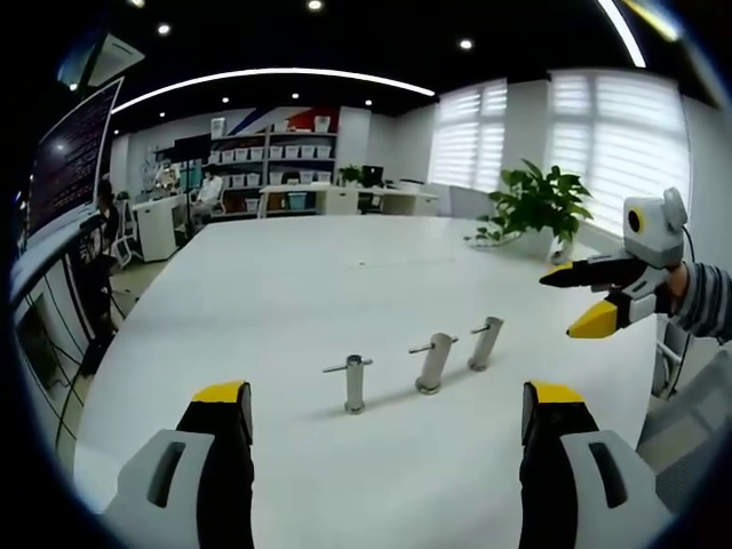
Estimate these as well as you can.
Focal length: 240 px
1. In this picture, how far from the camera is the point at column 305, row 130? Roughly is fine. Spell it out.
four hundred thirteen centimetres
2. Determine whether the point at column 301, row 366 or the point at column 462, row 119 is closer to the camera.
the point at column 301, row 366
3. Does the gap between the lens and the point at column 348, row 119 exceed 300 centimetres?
yes
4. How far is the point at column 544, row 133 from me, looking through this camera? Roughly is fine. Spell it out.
one hundred ninety-one centimetres
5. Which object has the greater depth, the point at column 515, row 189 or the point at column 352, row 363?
the point at column 515, row 189
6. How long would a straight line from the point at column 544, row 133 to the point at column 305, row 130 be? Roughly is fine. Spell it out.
four hundred thirty centimetres
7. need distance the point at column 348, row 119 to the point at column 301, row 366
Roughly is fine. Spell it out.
five hundred sixty-eight centimetres
